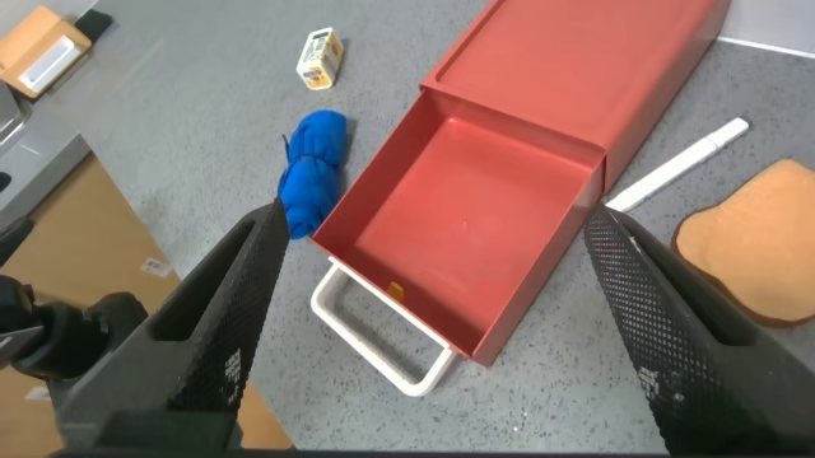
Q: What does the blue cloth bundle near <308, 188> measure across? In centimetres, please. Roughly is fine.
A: 6 cm
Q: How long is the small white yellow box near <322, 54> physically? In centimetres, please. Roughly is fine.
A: 9 cm
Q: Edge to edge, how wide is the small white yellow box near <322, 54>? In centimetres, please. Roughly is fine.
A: 5 cm
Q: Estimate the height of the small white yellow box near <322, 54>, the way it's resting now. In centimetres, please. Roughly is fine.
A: 4 cm
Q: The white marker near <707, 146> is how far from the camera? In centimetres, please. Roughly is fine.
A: 35 cm
